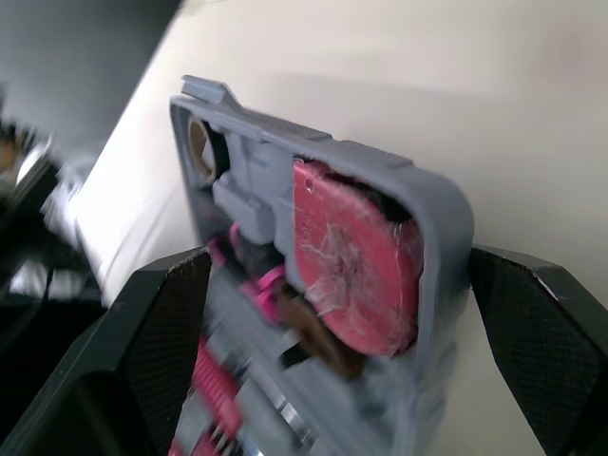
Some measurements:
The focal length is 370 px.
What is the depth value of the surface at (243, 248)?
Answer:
18.9 centimetres
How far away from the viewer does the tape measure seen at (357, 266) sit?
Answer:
10.3 centimetres
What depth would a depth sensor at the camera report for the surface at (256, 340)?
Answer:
21.6 centimetres
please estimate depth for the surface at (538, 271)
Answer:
7.1 centimetres
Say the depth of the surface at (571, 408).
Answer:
6.1 centimetres
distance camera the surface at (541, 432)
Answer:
6.8 centimetres
